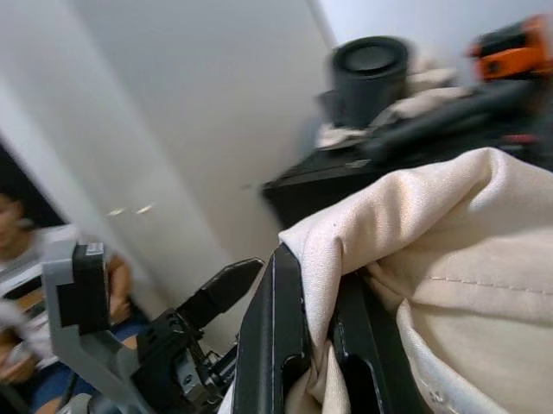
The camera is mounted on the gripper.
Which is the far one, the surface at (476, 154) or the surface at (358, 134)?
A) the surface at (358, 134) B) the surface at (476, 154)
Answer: A)
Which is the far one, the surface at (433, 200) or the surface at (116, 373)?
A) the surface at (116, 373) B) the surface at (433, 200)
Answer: A)
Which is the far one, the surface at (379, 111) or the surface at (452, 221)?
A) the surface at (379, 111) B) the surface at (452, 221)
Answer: A)
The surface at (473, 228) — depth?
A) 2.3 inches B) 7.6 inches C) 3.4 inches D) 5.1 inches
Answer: C)
